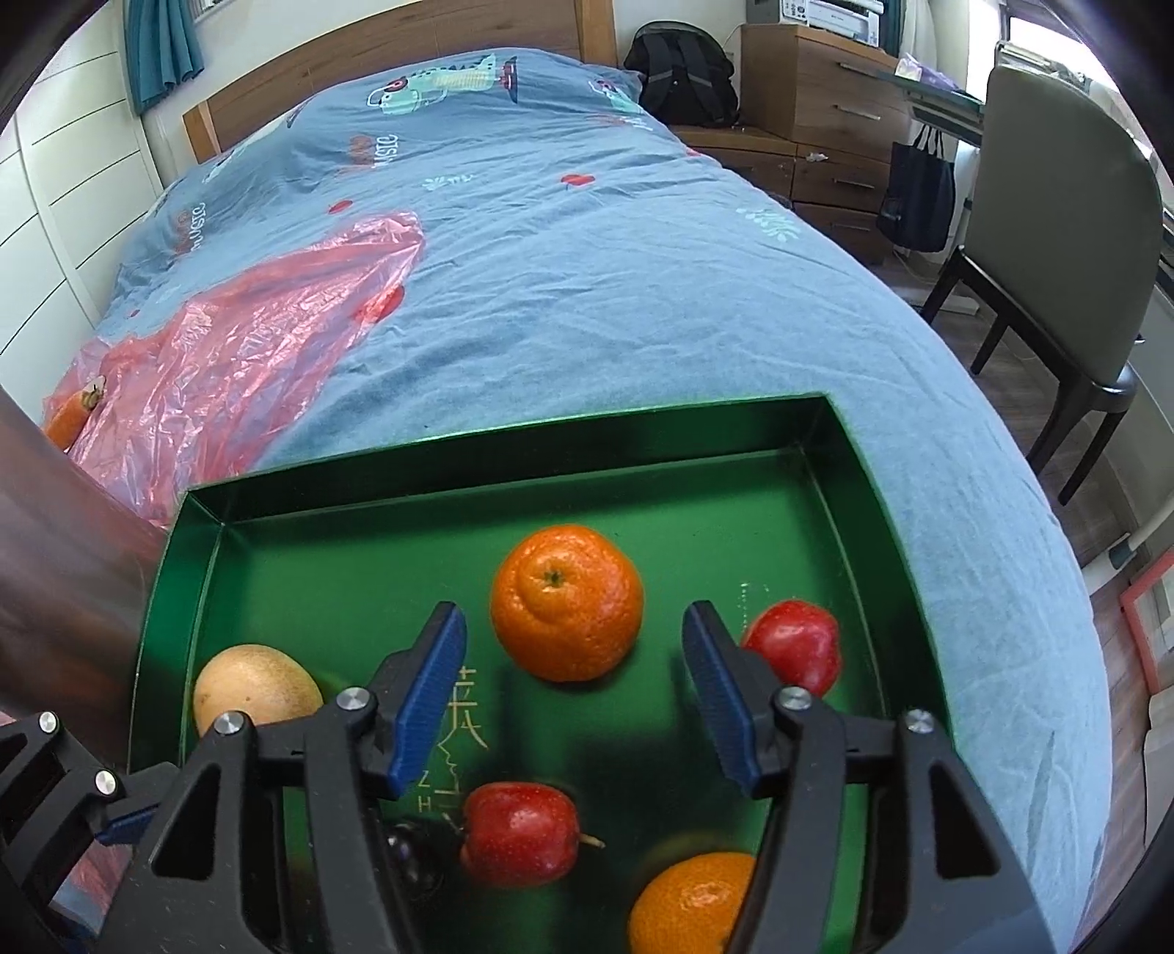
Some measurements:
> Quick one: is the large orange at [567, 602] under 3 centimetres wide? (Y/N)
N.
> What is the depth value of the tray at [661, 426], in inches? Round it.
6 inches.
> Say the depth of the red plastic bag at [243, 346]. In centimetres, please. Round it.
28 centimetres.
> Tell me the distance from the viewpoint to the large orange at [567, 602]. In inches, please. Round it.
4 inches.
